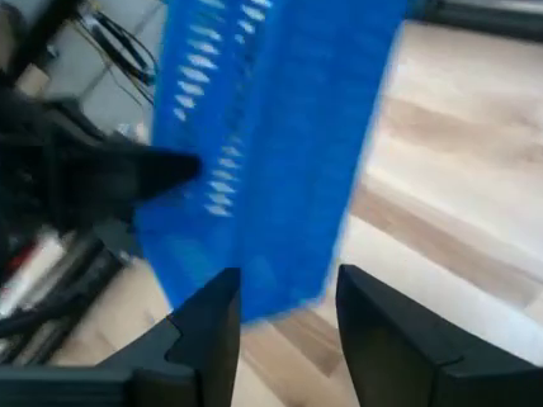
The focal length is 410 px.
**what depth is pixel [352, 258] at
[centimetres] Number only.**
38.3

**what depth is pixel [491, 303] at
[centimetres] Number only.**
31.6

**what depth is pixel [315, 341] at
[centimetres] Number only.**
36.3

